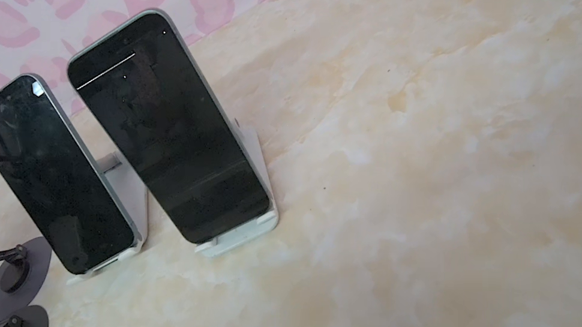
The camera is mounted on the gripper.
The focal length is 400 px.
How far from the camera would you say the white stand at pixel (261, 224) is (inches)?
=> 11.5 inches
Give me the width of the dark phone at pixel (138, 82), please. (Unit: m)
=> 0.070 meters
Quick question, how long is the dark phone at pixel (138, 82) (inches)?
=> 5.6 inches
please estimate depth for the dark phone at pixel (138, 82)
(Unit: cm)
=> 24.3 centimeters
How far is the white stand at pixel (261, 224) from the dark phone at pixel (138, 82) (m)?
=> 0.124 meters
